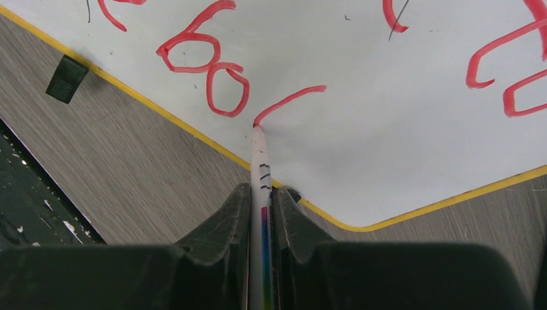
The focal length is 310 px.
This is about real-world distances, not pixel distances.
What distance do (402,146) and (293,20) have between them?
0.279 ft

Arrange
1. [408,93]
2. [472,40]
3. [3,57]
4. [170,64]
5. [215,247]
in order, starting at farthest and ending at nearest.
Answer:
[3,57], [170,64], [408,93], [472,40], [215,247]

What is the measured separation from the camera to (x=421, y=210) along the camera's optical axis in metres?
0.20

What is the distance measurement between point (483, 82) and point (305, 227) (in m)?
0.10

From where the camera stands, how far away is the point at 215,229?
0.09 metres

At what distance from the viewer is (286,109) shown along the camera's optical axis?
0.17 meters

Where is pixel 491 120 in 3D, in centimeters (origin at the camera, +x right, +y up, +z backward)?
(10.2, 1.6, -14.4)

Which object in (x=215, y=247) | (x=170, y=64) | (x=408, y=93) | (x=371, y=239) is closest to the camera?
(x=215, y=247)

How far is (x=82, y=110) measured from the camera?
215 millimetres

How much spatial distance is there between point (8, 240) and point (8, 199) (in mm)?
34

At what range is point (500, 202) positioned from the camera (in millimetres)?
319

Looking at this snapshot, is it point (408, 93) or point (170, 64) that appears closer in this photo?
point (408, 93)

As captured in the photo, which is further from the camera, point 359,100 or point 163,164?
point 163,164

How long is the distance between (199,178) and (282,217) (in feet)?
0.52

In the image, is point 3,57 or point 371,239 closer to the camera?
point 3,57

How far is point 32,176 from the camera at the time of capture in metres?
0.22

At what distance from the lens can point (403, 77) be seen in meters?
0.14

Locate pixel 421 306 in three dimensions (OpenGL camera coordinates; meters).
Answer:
(0.015, -0.015, -0.030)

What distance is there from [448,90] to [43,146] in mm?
258

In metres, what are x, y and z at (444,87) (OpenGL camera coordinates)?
(0.077, 0.030, -0.138)

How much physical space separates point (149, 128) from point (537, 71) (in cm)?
22.5

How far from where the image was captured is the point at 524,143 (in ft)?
0.49

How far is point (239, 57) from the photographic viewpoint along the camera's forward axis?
0.503ft
